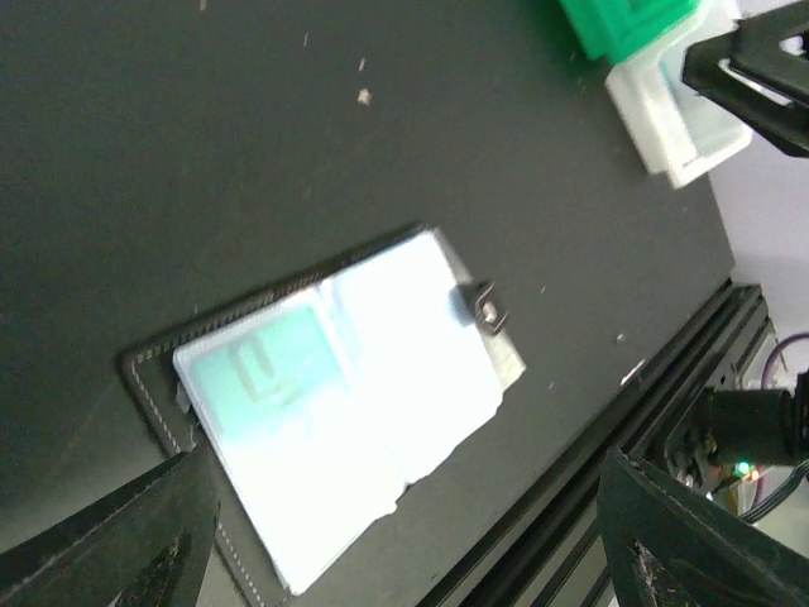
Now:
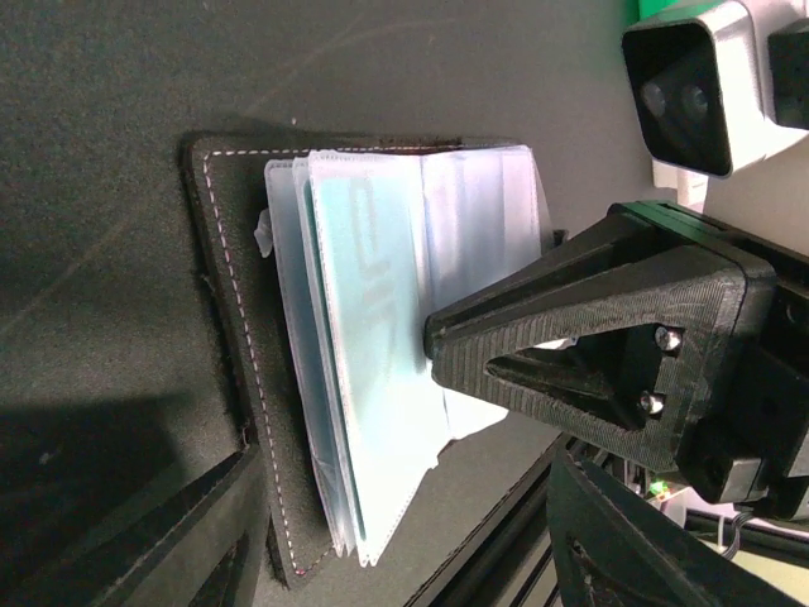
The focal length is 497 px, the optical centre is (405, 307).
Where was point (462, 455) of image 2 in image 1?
[425, 497]
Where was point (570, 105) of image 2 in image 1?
[497, 160]
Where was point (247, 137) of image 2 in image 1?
[161, 337]
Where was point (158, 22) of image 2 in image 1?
[86, 294]
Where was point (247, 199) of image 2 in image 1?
[169, 373]
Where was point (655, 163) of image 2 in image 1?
[647, 154]
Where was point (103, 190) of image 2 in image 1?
[71, 405]
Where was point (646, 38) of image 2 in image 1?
moved
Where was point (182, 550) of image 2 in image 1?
on the gripper
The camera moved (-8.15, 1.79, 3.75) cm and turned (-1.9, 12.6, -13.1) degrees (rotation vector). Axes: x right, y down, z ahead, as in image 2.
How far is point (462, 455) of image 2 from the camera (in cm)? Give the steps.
Match in image 1: (425, 497)
Lens distortion: small
With the camera's turn undone = (425, 497) rotated by (1.9, -12.6, 13.1) degrees = (273, 470)
Parallax in x = 273 - 462 = -189 px
Pixels from centre = 273 - 405 = -132 px
Depth = (focal length * move right - pixels from centre * move ahead) / parallax = (497 * (-8.15) - (-132) * 3.75) / (-189) = (-4050.55 - (-495)) / (-189) = -3555.55 / (-189) = 18.8 cm
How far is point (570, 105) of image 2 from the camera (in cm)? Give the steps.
Match in image 1: (497, 160)
Lens distortion: small
With the camera's turn undone = (497, 160) rotated by (1.9, -12.6, 13.1) degrees = (420, 158)
Parallax in x = 420 - 570 = -150 px
Pixels from centre = 420 - 405 = 15 px
Depth = (focal length * move right - pixels from centre * move ahead) / parallax = (497 * (-8.15) - 15 * 3.75) / (-150) = (-4050.55 - 56.25) / (-150) = -4106.8 / (-150) = 27.4 cm
